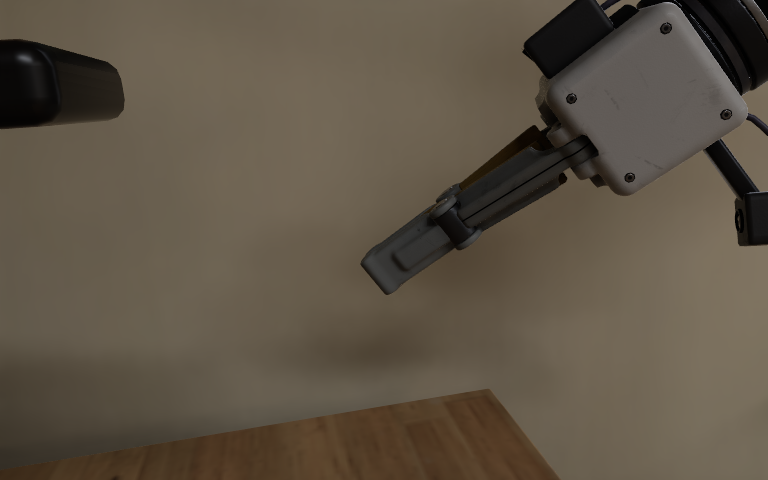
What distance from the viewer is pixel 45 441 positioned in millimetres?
513

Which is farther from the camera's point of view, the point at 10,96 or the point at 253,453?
the point at 253,453

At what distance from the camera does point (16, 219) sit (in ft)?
1.53

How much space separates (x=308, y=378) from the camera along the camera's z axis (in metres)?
0.55

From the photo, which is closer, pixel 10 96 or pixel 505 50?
pixel 10 96

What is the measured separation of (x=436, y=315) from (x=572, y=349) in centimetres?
16.3

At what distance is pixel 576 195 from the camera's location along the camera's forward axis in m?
0.56

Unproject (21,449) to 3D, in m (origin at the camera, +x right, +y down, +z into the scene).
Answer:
(-0.333, 0.192, 0.510)

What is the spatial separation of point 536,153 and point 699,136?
0.07 m

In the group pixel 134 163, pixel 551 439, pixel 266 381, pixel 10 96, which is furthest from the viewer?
pixel 551 439

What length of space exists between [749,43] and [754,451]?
657 millimetres

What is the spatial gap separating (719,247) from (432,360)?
1.120 feet

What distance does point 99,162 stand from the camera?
0.47m

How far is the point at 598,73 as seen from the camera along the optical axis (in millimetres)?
226

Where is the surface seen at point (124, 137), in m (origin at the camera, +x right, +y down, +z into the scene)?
(-0.218, -0.086, 0.467)

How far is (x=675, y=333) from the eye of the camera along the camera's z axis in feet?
2.06

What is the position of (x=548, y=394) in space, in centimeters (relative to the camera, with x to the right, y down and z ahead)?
(18.1, 17.0, 61.1)

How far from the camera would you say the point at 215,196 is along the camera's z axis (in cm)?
49.3

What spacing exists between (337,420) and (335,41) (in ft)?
1.08

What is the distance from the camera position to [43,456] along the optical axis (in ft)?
1.69

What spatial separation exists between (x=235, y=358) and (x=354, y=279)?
5.36 inches

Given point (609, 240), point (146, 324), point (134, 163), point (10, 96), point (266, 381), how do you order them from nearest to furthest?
point (10, 96)
point (134, 163)
point (146, 324)
point (266, 381)
point (609, 240)
